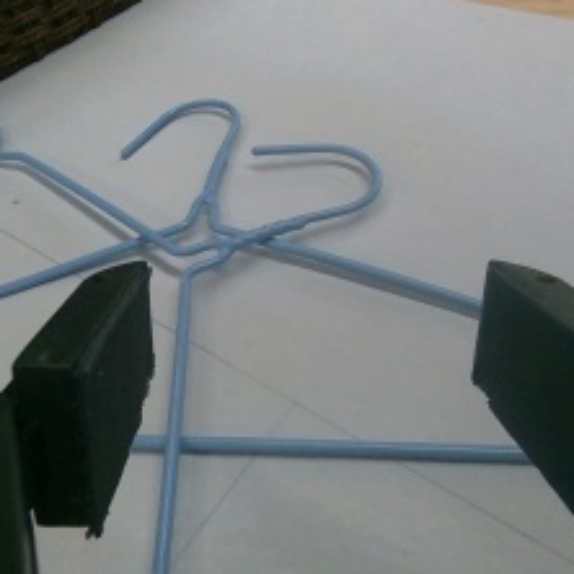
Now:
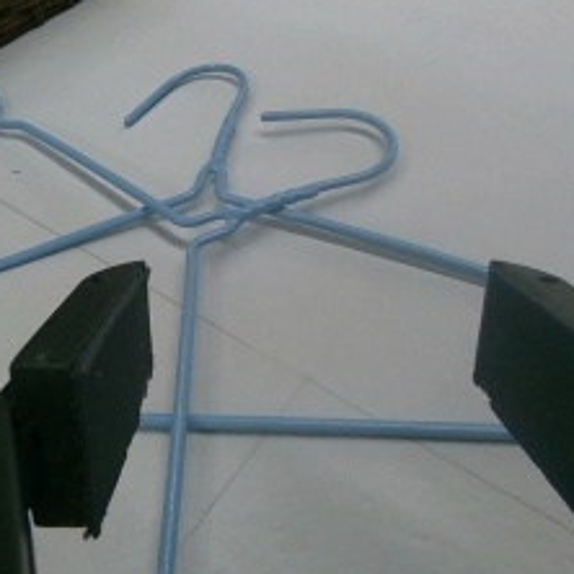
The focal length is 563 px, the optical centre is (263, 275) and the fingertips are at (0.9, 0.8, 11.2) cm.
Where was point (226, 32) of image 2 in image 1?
[218, 69]
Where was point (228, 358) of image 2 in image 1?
[219, 381]
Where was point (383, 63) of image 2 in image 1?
[368, 100]
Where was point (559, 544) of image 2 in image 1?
[535, 560]
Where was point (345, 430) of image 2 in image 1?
[331, 451]
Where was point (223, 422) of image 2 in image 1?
[215, 443]
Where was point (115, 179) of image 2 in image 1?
[111, 210]
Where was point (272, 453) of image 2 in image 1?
[261, 474]
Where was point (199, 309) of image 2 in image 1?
[192, 335]
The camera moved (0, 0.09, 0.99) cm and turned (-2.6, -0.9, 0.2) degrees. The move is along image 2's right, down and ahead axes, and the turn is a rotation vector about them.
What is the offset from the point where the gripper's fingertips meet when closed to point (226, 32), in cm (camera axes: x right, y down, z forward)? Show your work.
Match in image 1: (218, 69)
Lens distortion: small
Corrected for the turn = (218, 69) rotated by (2.6, 0.9, -0.2) degrees = (225, 40)
Disparity in y = 40 - 32 = 8 px, too small to triangulate
Depth by eye ~ 32.2 cm
Right of the camera = (x - centre x) * depth / focal length = (226 - 263) * 32.2 / 563 = -2.1 cm
Down from the camera = (y - centre y) * depth / focal length = (32 - 275) * 32.2 / 563 = -13.9 cm
Offset = (right, down, depth) - fingertips = (-2.1, -13.9, 32.2) - (0.9, 0.8, 11.2) = (-3.0, -14.7, 21.0) cm
Would closing now pinch that exact spot? no
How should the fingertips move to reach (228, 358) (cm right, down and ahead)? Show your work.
Match in image 1: (219, 381)
Lens distortion: small
Corrected for the turn = (219, 381) rotated by (2.6, 0.9, -0.2) degrees = (229, 355)
Disparity in y = 355 - 358 = -3 px, too small to triangulate
Depth by eye ~ 18.9 cm
Right of the camera = (x - centre x) * depth / focal length = (228 - 263) * 18.9 / 563 = -1.2 cm
Down from the camera = (y - centre y) * depth / focal length = (358 - 275) * 18.9 / 563 = 2.8 cm
Offset = (right, down, depth) - fingertips = (-1.2, 2.8, 18.9) - (0.9, 0.8, 11.2) = (-2.1, 2.0, 7.7) cm
Would closing now pinch that exact spot? no
